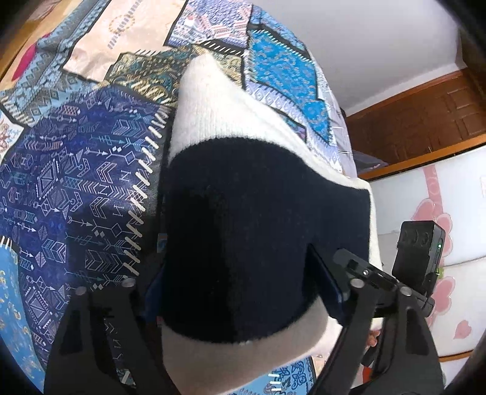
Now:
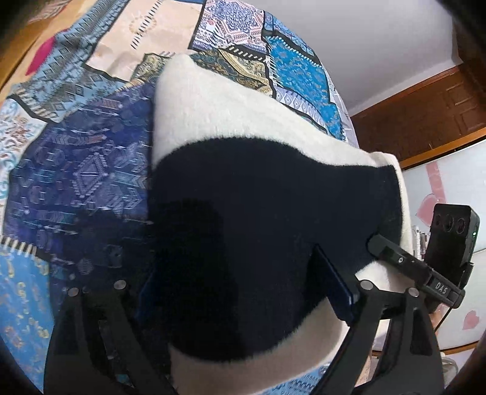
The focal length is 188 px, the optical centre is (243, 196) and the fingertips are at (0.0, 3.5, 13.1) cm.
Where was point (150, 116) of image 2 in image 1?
[100, 122]
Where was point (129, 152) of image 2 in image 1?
[76, 159]
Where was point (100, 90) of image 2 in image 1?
[74, 92]
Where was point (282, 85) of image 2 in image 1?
[255, 79]
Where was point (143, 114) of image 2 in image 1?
[96, 119]
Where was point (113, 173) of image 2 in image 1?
[62, 178]
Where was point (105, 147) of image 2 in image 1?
[60, 154]
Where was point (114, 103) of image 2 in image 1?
[73, 109]
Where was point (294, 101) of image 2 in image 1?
[267, 97]
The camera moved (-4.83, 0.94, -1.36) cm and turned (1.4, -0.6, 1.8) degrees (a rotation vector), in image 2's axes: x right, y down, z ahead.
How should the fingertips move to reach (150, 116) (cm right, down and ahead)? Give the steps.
Match in image 1: (100, 122)
Lens distortion: too large to triangulate
Depth ≈ 13.7 cm
Right of the camera ≈ -8.0 cm
Down from the camera ≈ -6.9 cm
Offset = (right, down, depth) − fingertips = (-8.0, -6.9, 13.7) − (0.0, 3.5, 13.1) = (-8.0, -10.4, 0.6) cm
Would closing now pinch that exact spot? no
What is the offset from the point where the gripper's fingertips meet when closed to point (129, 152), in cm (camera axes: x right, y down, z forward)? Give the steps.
Match in image 1: (76, 159)
Lens distortion: too large to triangulate
Depth ≈ 12.1 cm
Right of the camera ≈ -8.7 cm
Down from the camera ≈ -3.3 cm
Offset = (right, down, depth) − fingertips = (-8.7, -3.3, 12.1) − (0.0, 3.5, 13.1) = (-8.7, -6.8, -1.0) cm
Would closing now pinch that exact spot? no
